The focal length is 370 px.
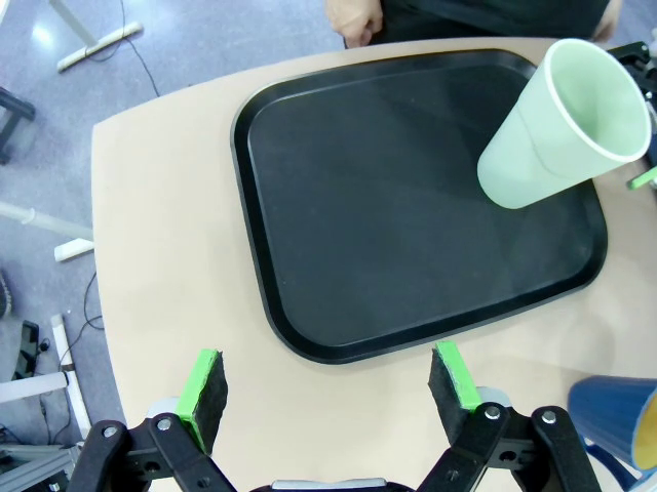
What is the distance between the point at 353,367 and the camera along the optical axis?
1.016ft

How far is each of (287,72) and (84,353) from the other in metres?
1.350

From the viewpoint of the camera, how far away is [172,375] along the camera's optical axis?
31.2cm

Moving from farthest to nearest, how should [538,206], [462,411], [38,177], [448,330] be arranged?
[38,177]
[538,206]
[448,330]
[462,411]

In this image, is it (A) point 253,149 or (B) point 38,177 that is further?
(B) point 38,177

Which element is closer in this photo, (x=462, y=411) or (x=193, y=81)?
(x=462, y=411)

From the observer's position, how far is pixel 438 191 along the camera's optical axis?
0.325 m

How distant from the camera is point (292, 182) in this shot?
0.329 m

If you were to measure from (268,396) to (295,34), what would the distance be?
144.3 cm

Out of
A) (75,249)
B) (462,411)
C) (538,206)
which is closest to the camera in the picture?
(462,411)

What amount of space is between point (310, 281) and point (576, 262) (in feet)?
0.861

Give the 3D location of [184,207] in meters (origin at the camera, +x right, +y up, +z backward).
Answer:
(-0.135, 0.044, -0.333)

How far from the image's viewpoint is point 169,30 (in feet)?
4.485

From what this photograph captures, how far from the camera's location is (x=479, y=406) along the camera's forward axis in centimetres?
9.6

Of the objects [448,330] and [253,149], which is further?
[253,149]

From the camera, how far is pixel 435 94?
339mm

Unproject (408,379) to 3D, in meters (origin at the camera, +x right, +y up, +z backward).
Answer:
(0.071, -0.110, -0.307)

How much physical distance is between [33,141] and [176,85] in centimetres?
83.2

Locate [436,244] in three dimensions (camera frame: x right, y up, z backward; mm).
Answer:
(97, 8, -318)

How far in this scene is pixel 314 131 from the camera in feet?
1.100

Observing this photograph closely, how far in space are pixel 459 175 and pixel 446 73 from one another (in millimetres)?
116

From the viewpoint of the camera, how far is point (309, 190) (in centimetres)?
32.7

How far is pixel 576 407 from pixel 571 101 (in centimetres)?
27.6
